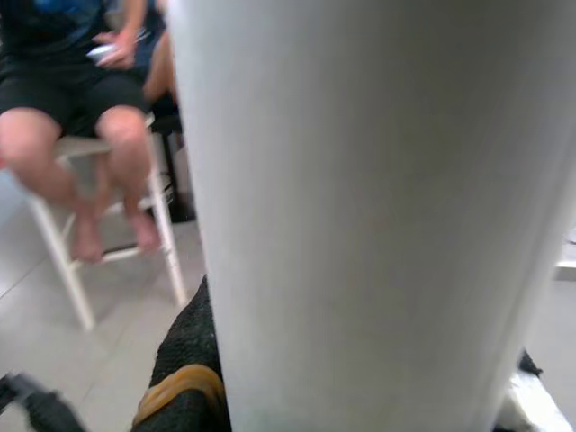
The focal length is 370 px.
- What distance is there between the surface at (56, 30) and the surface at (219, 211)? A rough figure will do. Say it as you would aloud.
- One hundred fourteen centimetres.
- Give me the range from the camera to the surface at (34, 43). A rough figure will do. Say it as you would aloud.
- Ninety-three centimetres.
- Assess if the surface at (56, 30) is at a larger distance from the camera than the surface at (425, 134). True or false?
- True.
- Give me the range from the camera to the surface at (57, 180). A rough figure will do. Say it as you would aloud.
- Ninety-two centimetres.
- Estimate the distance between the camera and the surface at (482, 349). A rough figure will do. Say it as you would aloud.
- Six centimetres.
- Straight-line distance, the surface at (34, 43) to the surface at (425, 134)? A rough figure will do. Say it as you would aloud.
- One hundred eighteen centimetres.
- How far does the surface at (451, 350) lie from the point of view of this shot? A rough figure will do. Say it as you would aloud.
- Six centimetres.
